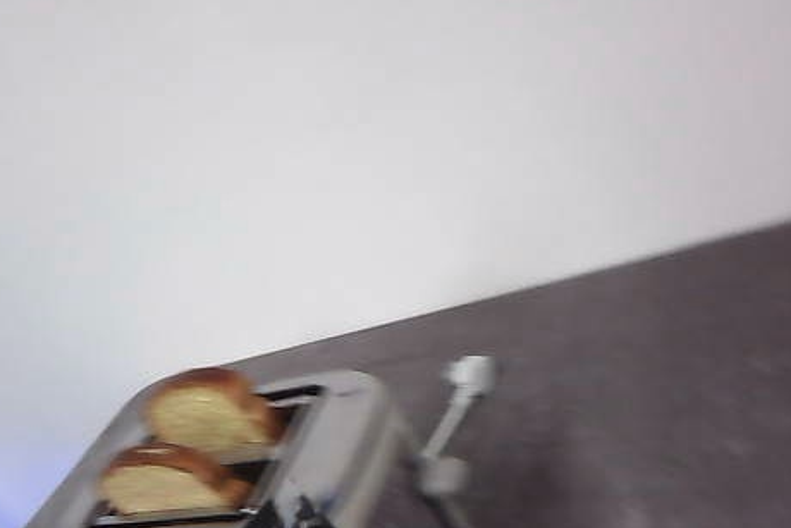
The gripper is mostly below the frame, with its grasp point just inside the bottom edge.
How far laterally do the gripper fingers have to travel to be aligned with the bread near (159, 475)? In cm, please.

Left by 7.7 cm.

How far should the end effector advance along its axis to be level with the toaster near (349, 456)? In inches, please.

10.9 in.

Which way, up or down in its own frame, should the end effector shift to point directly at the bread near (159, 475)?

Down.

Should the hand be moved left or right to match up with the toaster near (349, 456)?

Right.

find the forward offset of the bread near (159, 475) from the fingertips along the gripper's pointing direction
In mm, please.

296 mm.

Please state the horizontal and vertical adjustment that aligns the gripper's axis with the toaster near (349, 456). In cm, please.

Right by 3.6 cm; down by 13.4 cm.

